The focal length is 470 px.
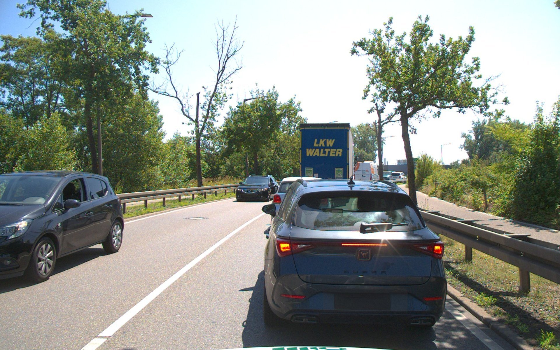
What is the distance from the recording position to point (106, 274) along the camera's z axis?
7025 millimetres

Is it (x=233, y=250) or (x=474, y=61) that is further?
(x=474, y=61)

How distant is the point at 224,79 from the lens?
29.1 m

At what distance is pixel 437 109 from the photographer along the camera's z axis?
16194 millimetres

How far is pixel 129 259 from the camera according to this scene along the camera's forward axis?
829 centimetres

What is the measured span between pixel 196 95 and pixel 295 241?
25448mm

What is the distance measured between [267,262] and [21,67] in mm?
41827

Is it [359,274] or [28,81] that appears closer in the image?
[359,274]

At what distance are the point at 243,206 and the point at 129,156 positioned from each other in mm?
9609

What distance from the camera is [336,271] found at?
386 centimetres

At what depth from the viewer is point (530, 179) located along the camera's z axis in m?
13.2

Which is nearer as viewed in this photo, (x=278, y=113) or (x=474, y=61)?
(x=474, y=61)

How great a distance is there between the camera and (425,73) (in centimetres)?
1440

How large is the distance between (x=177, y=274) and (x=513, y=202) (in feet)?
35.6

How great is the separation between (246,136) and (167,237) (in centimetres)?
2822

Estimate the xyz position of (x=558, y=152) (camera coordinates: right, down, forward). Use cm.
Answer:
(738, -51, 1266)

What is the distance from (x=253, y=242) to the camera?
10691 mm

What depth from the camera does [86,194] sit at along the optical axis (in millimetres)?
8815

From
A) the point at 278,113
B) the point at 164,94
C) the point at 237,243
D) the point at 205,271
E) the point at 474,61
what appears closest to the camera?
the point at 205,271

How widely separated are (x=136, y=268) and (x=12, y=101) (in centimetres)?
4026

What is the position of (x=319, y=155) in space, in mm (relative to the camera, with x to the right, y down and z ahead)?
(1805, -816, 24183)

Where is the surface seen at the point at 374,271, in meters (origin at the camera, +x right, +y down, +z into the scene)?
(0.74, 0.78, 3.85)

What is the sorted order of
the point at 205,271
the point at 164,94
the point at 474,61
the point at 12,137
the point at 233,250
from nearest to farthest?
1. the point at 205,271
2. the point at 233,250
3. the point at 474,61
4. the point at 164,94
5. the point at 12,137
